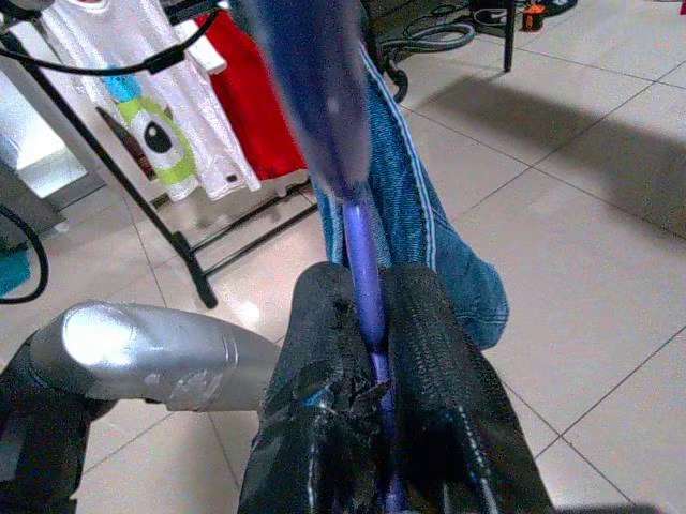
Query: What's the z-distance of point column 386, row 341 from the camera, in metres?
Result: 0.076 metres.
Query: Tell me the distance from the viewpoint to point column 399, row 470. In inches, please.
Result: 2.5 inches.
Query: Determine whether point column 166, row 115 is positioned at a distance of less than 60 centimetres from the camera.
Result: No.
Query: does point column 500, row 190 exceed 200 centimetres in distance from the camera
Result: No.
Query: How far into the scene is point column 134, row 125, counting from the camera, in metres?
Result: 1.103 metres.
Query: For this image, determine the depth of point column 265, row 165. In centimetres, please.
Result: 124.9 centimetres.
